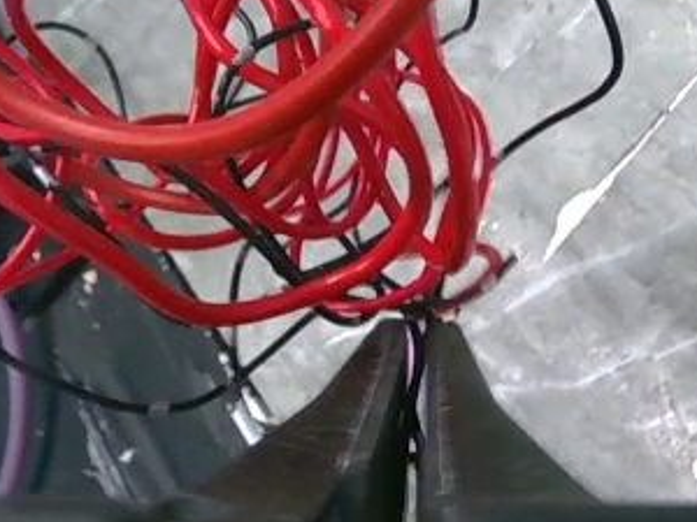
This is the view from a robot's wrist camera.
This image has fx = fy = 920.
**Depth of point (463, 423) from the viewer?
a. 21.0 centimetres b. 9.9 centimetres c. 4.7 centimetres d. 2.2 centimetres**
b

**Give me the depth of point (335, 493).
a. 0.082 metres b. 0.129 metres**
a

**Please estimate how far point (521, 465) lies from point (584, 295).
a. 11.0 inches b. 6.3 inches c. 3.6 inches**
b

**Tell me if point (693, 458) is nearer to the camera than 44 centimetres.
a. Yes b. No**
a

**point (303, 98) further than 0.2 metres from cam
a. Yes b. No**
b

